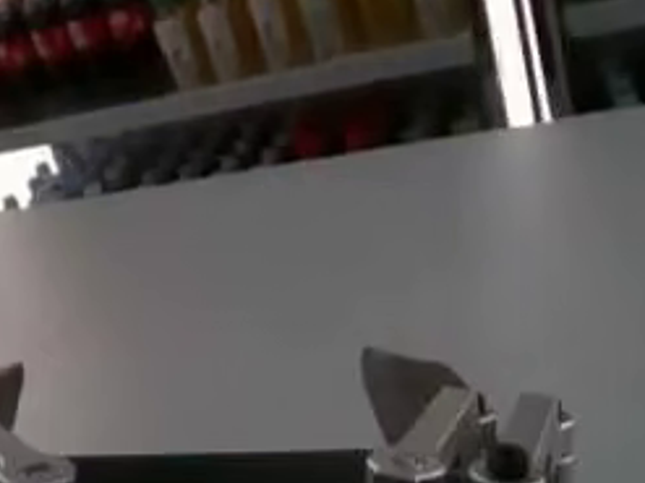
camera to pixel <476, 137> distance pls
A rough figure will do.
63 centimetres
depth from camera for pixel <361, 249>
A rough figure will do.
53 centimetres
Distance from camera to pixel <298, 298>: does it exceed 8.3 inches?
yep
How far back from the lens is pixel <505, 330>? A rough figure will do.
43 centimetres
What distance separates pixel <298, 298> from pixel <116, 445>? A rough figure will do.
13 centimetres
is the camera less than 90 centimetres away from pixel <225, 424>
yep
